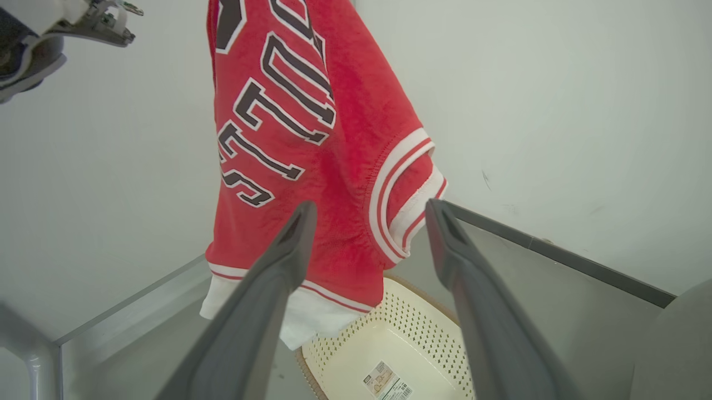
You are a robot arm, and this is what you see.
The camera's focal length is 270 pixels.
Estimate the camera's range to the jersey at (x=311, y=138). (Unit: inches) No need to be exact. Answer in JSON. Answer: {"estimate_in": 7}
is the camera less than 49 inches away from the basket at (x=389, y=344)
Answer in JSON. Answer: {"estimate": true}
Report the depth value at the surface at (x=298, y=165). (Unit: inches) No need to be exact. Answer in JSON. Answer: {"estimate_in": 8}
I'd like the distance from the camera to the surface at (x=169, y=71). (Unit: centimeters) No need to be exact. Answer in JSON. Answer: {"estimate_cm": 59}
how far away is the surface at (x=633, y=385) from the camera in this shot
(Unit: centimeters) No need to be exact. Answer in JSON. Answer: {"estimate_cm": 40}
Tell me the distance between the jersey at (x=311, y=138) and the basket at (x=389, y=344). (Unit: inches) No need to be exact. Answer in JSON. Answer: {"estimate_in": 22}
